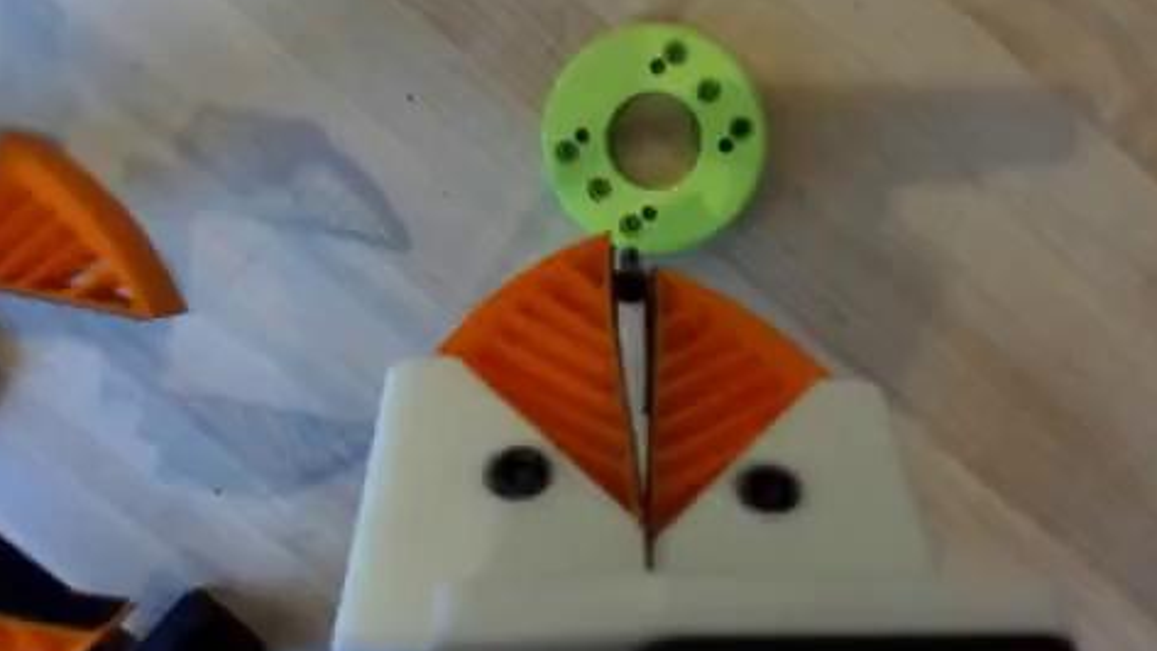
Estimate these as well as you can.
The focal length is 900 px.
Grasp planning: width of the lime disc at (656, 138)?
roughly 8.7 centimeters
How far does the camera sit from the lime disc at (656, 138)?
roughly 36.4 centimeters
